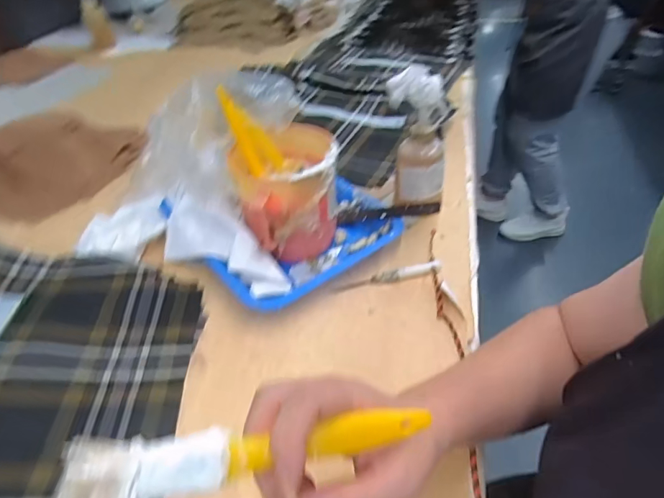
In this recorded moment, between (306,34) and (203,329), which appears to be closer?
(203,329)

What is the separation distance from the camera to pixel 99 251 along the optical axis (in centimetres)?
53.8

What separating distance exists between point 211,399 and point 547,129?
137.0cm

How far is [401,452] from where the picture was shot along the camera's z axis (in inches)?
9.31

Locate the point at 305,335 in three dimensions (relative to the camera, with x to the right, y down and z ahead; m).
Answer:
(-0.027, 0.088, 0.450)

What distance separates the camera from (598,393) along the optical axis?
0.240 metres

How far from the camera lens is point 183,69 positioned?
3.834ft

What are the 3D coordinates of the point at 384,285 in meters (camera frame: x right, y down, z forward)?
(0.059, 0.040, 0.493)

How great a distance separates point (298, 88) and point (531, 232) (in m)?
1.151

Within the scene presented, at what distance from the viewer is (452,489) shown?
0.327 m

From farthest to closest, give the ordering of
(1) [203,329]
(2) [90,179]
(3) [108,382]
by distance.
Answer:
(2) [90,179]
(1) [203,329]
(3) [108,382]

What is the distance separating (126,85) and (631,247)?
1932mm

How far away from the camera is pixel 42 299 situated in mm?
480

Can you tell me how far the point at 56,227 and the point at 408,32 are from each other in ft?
3.163

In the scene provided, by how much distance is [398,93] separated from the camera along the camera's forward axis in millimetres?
502

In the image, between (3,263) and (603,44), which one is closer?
(3,263)

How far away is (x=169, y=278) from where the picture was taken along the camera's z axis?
1.700 feet

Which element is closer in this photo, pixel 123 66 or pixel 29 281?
pixel 29 281

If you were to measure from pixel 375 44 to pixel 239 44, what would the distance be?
36.9 cm

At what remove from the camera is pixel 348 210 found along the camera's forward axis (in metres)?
0.582

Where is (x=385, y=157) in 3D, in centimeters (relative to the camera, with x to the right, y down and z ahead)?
(8.6, -14.7, 71.2)

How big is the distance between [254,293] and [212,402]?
11.9cm

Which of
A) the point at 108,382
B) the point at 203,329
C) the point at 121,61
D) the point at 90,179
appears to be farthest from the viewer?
the point at 121,61
